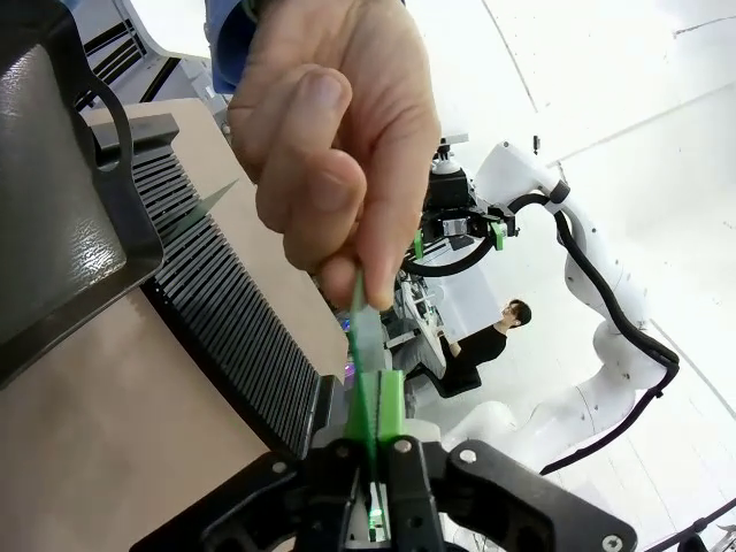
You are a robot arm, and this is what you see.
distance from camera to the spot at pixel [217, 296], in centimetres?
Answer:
about 47.3 cm
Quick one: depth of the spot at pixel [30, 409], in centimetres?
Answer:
about 20.9 cm
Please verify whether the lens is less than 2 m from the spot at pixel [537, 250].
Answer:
nope
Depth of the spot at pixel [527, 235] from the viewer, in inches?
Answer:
about 167.9 in
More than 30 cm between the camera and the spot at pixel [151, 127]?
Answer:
yep
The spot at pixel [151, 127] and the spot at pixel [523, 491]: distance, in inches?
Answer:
about 20.3 in
